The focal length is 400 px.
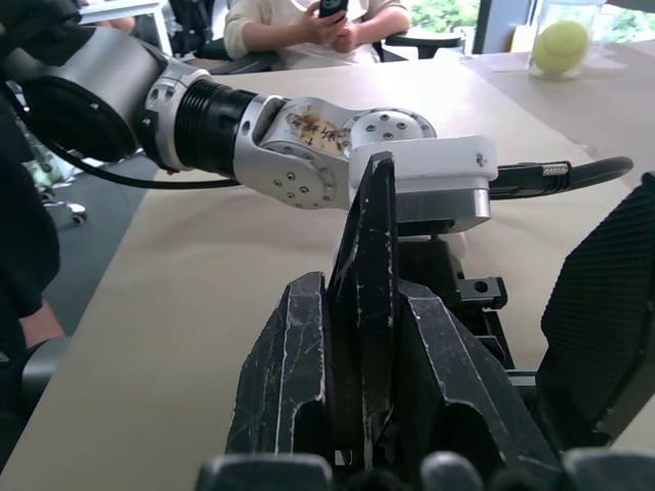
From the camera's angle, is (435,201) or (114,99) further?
(114,99)

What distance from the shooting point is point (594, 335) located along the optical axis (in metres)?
0.083

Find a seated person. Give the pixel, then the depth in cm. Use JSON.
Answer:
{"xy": [338, 15], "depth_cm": 104.7}

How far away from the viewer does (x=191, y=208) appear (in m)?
0.311

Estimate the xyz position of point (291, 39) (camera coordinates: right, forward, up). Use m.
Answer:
(-0.107, 1.083, 0.562)

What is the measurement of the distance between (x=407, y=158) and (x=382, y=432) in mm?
89

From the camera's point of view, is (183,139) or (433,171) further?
(183,139)

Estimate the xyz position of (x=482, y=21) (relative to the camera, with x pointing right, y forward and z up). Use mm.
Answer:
(516, 1328, 751)

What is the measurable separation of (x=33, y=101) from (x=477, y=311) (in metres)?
0.260

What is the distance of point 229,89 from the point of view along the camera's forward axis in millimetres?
237

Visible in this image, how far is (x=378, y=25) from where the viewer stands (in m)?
1.095

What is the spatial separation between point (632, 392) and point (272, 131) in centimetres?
19.8

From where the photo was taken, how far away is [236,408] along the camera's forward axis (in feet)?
0.194

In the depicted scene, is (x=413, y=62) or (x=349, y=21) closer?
(x=413, y=62)

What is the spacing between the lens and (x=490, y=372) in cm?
6.4

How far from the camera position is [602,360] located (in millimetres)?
81

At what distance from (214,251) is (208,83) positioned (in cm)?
10.8

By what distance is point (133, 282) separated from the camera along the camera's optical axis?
0.248 meters
